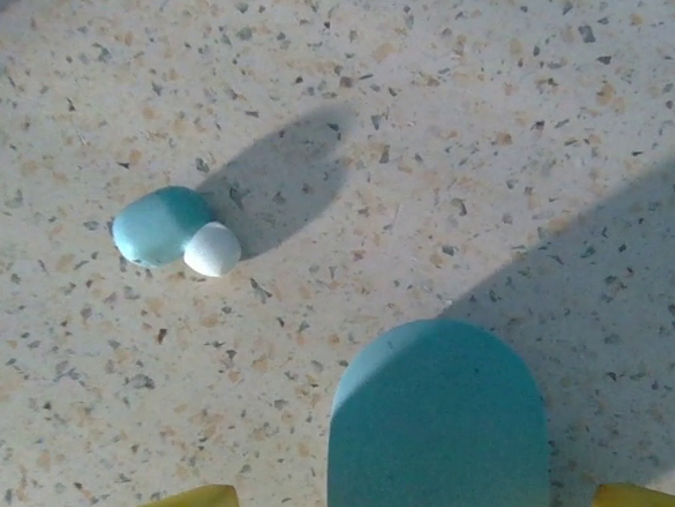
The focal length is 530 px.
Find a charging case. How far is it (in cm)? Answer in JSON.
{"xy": [435, 475], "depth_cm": 9.5}
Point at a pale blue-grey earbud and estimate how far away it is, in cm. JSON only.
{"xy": [174, 231], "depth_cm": 11.4}
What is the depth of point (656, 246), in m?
0.12
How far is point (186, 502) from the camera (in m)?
0.08
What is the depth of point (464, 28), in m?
0.13
